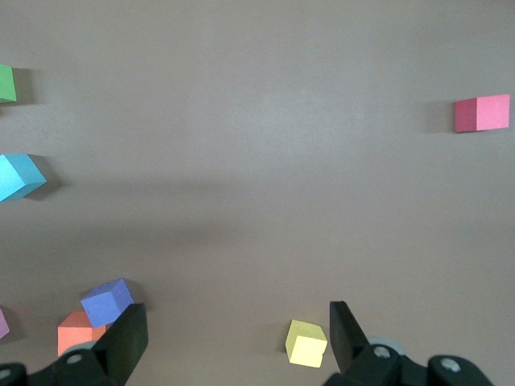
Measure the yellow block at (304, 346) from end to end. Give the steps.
Physical span ≈ 8.0 cm
Endpoints: (301, 364), (310, 323)
Span in the image = √((310 − 301)² + (364 − 323)²) = 42 px
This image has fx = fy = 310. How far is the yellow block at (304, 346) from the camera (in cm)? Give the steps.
Distance = focal length × physical span / span in the image = 310 × 8.0 / 42 = 59.0 cm
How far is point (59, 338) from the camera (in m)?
0.563
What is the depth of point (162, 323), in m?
0.635
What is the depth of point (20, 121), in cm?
56.2
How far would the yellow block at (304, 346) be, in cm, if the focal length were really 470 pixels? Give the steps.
Distance = focal length × physical span / span in the image = 470 × 8.0 / 42 = 89.5 cm
